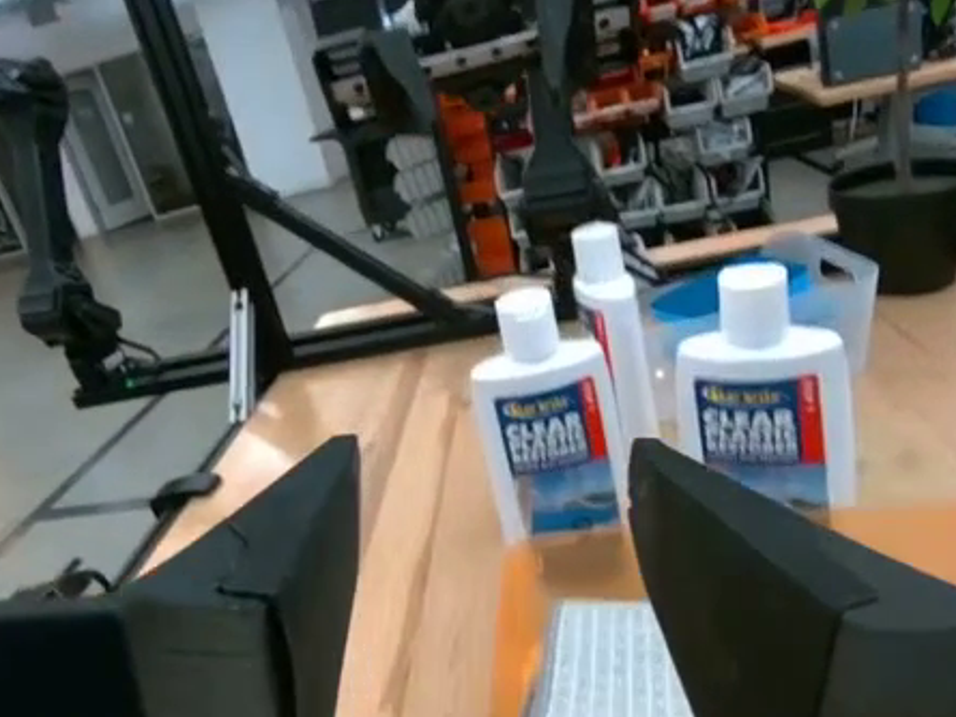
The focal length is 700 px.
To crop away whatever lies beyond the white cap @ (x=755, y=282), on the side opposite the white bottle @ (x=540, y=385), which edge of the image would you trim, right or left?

Right.

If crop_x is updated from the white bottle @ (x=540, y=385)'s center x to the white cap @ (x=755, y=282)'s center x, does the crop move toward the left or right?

Right.

